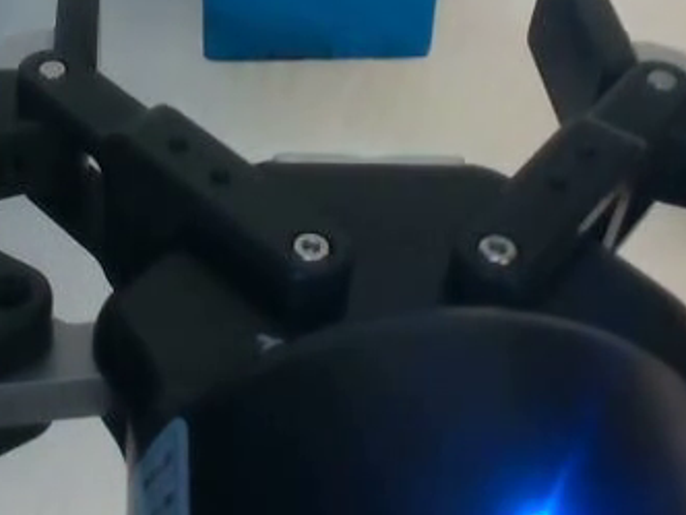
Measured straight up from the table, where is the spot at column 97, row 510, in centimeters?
0.0cm
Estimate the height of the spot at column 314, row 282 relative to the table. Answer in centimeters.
18.3cm
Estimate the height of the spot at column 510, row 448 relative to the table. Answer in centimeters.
20.8cm
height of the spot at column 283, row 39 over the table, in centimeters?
5.4cm
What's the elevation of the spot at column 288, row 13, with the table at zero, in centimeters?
5.4cm
